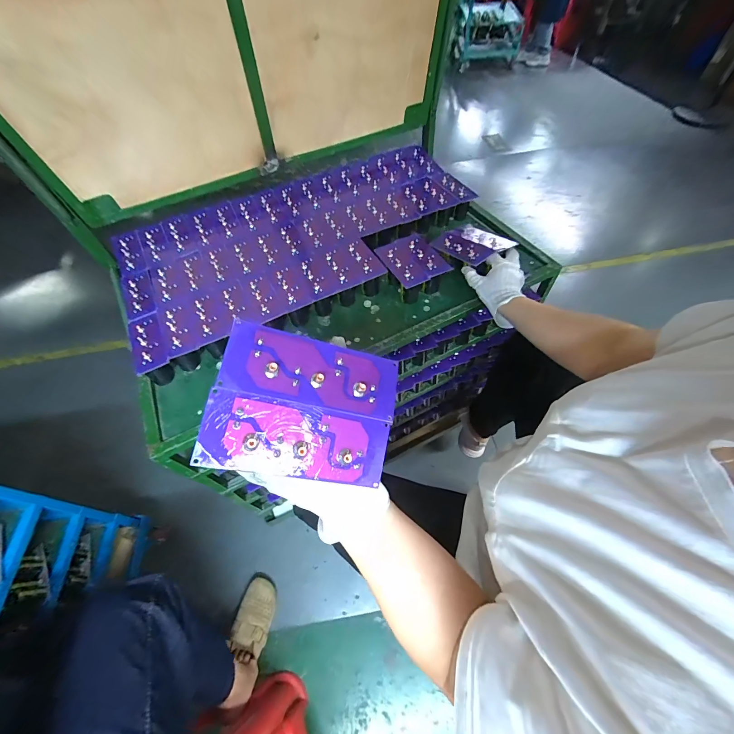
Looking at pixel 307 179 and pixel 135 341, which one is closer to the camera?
pixel 135 341

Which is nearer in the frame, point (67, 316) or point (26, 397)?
point (26, 397)

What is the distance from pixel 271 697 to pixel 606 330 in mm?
1091

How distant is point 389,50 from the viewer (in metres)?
0.719

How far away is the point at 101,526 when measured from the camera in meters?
0.922

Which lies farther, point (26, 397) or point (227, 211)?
point (26, 397)

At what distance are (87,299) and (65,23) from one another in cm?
227.5

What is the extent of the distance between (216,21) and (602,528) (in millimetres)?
824

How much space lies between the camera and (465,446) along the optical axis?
3.354 ft

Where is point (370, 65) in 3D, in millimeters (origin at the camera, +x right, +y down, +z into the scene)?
(9, -693, 741)

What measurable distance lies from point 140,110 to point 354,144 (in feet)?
1.510

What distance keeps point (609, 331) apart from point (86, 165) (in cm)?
93.5

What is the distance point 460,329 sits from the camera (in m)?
0.681

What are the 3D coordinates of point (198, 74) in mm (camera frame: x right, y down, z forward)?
(-292, -508, 559)

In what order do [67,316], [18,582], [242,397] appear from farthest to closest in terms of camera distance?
[67,316] > [18,582] > [242,397]

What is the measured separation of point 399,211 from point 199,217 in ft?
1.572

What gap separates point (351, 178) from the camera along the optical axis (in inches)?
33.35

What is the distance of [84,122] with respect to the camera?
0.555m

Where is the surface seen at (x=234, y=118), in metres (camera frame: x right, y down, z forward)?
(-0.262, -0.494, 0.640)

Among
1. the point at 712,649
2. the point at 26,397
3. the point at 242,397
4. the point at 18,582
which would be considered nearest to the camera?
the point at 712,649

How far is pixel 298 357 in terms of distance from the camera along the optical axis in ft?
0.827

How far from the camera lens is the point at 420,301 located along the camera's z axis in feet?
2.204

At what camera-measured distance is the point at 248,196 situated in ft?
2.585
